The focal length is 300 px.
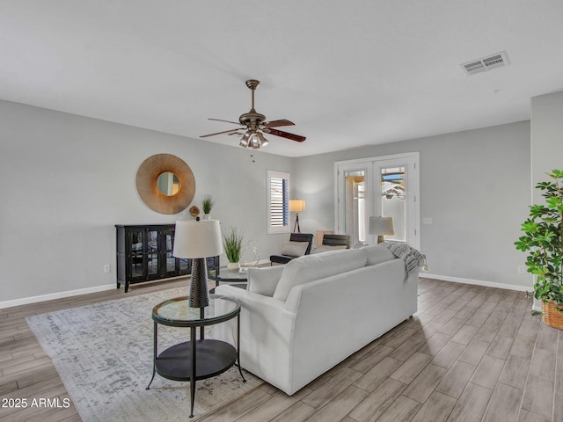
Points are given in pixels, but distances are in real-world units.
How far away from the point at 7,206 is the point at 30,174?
50 cm

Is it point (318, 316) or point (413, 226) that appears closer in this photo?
point (318, 316)

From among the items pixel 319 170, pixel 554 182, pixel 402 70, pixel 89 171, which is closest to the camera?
pixel 402 70

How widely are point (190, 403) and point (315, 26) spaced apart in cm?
286

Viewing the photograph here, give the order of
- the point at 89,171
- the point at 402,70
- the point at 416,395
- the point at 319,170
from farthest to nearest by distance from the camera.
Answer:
the point at 319,170, the point at 89,171, the point at 402,70, the point at 416,395

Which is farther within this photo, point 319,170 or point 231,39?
point 319,170

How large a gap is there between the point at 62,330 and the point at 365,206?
18.3 feet

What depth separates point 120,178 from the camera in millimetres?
4980

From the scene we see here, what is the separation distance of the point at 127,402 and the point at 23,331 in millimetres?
2116

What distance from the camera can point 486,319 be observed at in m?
3.55

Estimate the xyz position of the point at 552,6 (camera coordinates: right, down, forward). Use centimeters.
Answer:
(190, -143, 209)

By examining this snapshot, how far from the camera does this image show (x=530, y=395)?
2.12m

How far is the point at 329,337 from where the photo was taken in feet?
7.60

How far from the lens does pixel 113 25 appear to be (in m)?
2.33

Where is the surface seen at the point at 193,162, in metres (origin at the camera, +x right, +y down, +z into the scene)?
(-1.74, -0.97, 5.94)

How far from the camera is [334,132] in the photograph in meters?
5.43

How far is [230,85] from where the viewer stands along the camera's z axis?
3.42 meters

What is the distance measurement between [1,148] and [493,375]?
236 inches

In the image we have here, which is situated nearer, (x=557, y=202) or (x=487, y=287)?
(x=557, y=202)

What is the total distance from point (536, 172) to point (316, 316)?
3.54m

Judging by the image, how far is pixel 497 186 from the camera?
497cm

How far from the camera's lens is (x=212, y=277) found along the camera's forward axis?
3.64m

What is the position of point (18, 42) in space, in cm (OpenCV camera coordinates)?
(-227, -145, 257)
